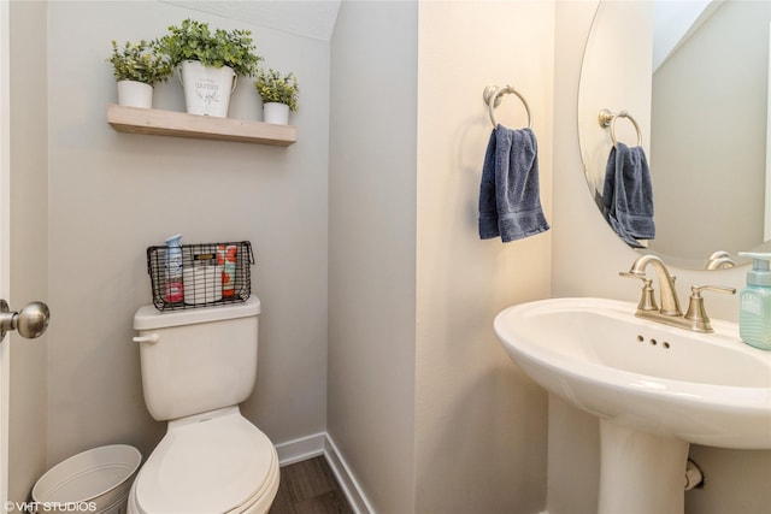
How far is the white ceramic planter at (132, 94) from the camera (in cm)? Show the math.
Edges: (117, 94), (153, 94)
Actual size: about 12.2 cm
Size in the image = 153 - 117 = 36 px
Focal length: about 360 px
Depth = focal length * actual size / size in the image = 360 * 12.2 / 36 = 122.0 cm
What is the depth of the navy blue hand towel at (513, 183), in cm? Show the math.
Edges: (498, 124), (515, 240)
Actual size: about 32.8 cm
Size in the image = sqrt((515 - 498)^2 + (240 - 124)^2) = 117 px
Depth = focal length * actual size / size in the image = 360 * 32.8 / 117 = 100.9 cm
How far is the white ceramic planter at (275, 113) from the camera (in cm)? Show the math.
Edges: (262, 111), (290, 111)
Actual size: about 11.5 cm
Size in the image = 290 - 262 = 28 px
Depth = focal length * actual size / size in the image = 360 * 11.5 / 28 = 147.9 cm
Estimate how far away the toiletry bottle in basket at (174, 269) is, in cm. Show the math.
Edges: (173, 235), (173, 303)
Actual size: about 24.7 cm
Size in the image = 303 - 235 = 68 px
Depth = focal length * actual size / size in the image = 360 * 24.7 / 68 = 130.8 cm
